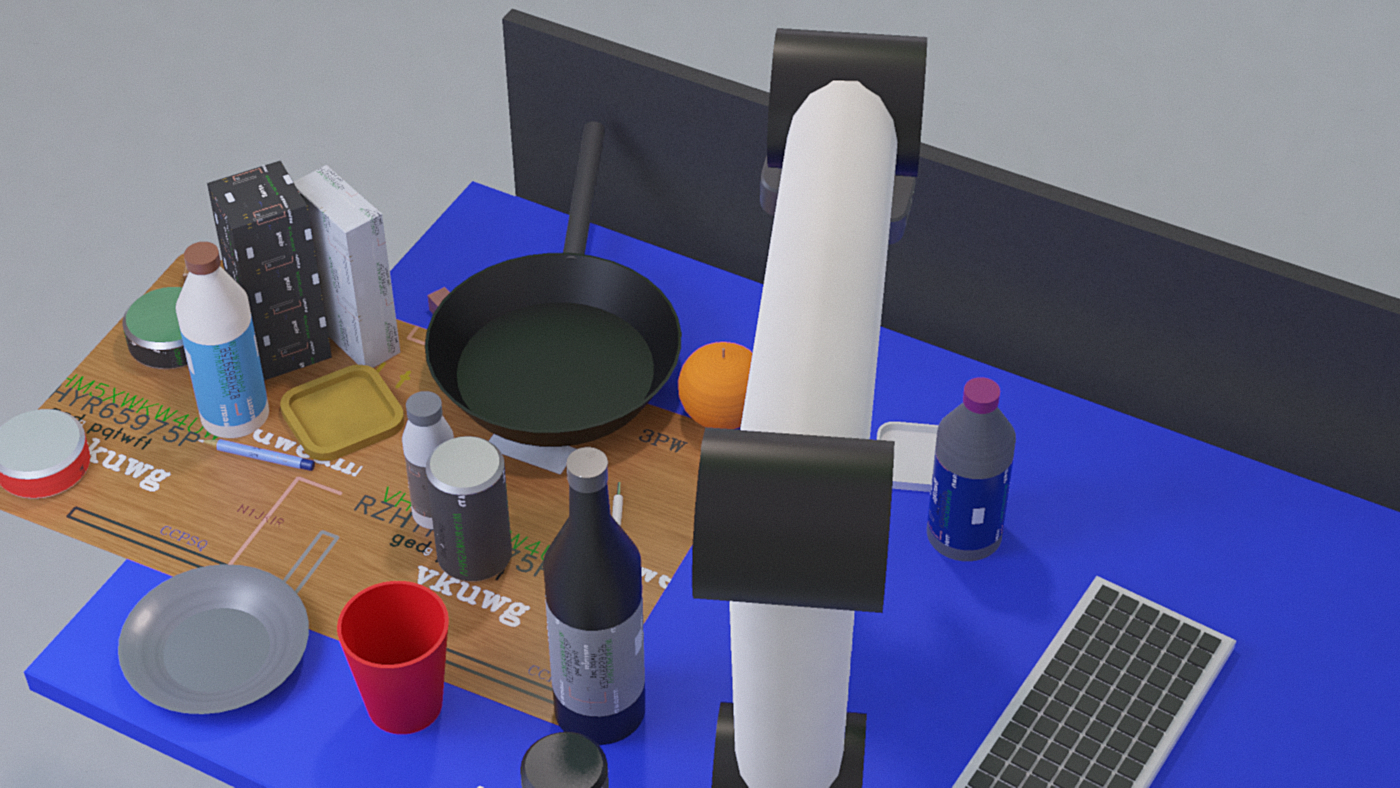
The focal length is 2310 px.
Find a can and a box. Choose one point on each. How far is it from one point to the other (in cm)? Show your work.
Can: pixel (469, 508), depth ≈ 193.4 cm
Box: pixel (351, 268), depth ≈ 209.1 cm
Difference across the image ≈ 24.3 cm
Depth difference = 209.1 − 193.4 = 15.7 cm
Distance = √(difference across the image² + depth difference²) = √(24.3² + 15.7²) = 28.9 cm
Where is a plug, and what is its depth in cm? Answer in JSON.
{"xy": [618, 504], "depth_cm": 205.9}
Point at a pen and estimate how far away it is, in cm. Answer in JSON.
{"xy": [261, 454], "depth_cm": 210.1}
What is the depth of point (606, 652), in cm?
180.1
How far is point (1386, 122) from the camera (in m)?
3.681
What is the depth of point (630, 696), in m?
1.858
